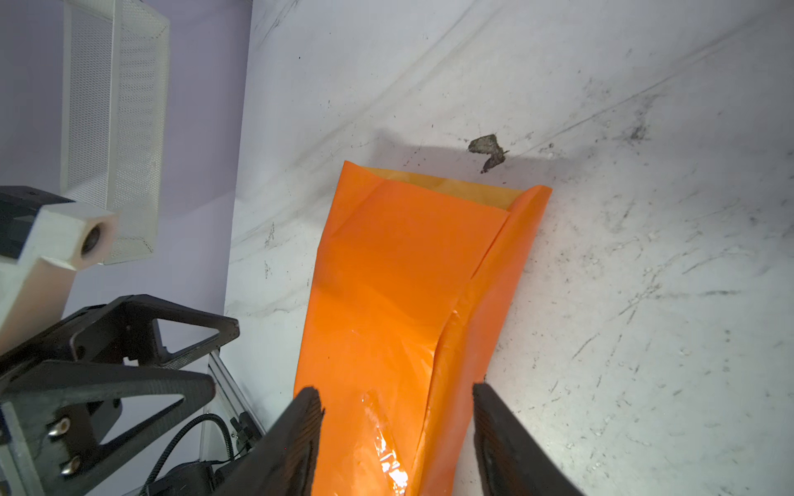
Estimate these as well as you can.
Which side of the fingers is the glossy wrapping paper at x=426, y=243 on, and how far over?
0.8 inches right.

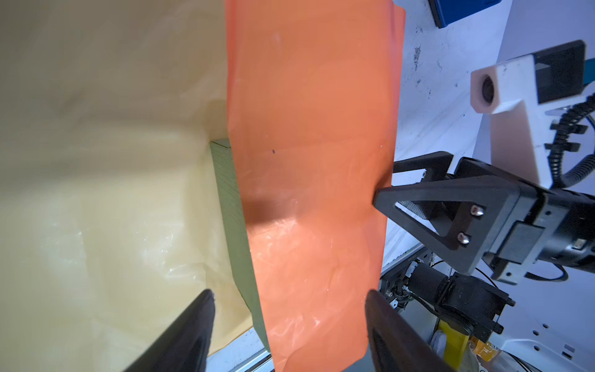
Which side of the fingers is the wrapping paper at x=315, y=55 on, and how far over?
0.4 inches right.

